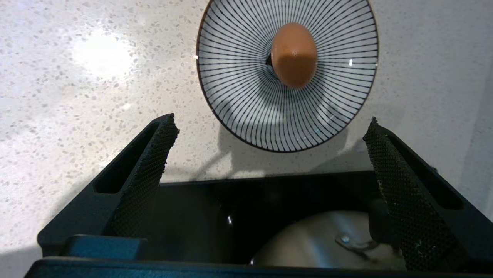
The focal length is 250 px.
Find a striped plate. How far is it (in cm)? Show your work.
Location: (238, 100)
Opposite edges: (198, 76), (374, 76)
Apparent size = 374 − 198 = 176 px
Actual size ≈ 17.2 cm
Depth = focal length × actual size ÷ apparent size = 250 × 17.2 ÷ 176 = 24.4 cm
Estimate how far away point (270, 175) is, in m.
0.27
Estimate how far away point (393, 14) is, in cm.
25.2
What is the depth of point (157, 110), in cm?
23.7
